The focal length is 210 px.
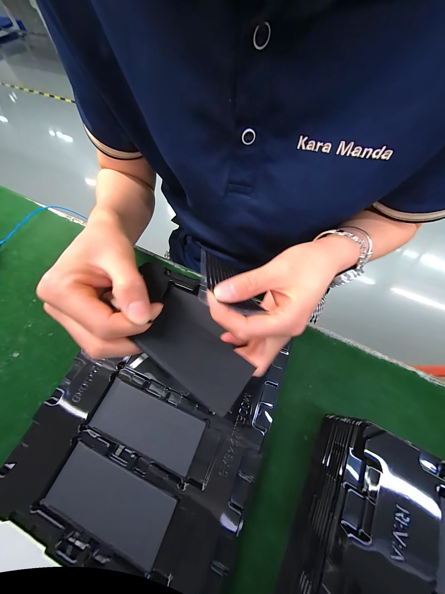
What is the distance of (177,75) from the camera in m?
0.160

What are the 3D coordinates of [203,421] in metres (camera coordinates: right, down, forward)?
(-0.019, 0.125, 0.206)

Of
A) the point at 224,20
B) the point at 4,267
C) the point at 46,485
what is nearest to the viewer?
the point at 224,20

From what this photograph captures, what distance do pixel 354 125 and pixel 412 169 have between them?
64mm

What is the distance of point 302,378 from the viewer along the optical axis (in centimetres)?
23.9

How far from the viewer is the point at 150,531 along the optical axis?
172 millimetres

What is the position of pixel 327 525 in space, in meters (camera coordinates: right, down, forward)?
(0.073, 0.158, 0.142)

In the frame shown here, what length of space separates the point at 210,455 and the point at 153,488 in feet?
0.184

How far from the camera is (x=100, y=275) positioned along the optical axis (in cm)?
15.2

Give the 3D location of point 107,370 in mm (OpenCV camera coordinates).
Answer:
(-126, 80, 225)

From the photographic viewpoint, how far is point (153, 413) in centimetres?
21.2

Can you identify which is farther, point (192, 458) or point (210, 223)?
point (210, 223)

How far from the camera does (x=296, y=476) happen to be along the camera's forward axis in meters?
0.197

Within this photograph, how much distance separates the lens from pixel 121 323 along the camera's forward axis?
138 mm

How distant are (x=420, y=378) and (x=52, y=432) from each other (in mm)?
394

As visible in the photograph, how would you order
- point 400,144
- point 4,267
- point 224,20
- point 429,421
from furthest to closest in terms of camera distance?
point 4,267 > point 429,421 > point 400,144 > point 224,20

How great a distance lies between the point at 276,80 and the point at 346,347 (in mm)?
265

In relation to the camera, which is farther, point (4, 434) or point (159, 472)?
point (4, 434)

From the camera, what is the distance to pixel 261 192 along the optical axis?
0.215 metres

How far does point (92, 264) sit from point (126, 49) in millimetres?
170

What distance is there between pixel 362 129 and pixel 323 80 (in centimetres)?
4.6

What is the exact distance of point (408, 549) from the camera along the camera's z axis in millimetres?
124

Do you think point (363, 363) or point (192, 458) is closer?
point (192, 458)
